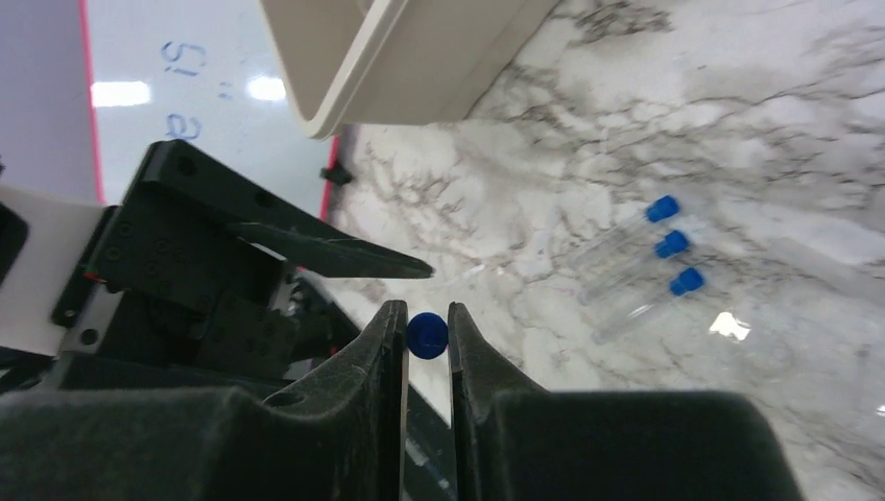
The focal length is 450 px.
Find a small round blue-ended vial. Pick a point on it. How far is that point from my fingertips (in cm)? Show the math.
Where the fingertips would meet: pixel (429, 310), depth ~ 14.9 cm
Small round blue-ended vial: pixel (427, 335), depth ~ 13.1 cm
Forward = object depth - fingertip depth = 13.1 - 14.9 = -1.8 cm
Right of the fingertips ~ 0.0 cm
Down from the fingertips ~ 0.5 cm
Straight-line distance = sqrt(forward**2 + right**2 + down**2) = sqrt((-1.8)**2 + 0.0**2 + 0.5**2) = 1.9 cm
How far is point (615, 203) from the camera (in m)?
0.30
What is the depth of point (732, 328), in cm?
25.6
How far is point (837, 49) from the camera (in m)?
0.21
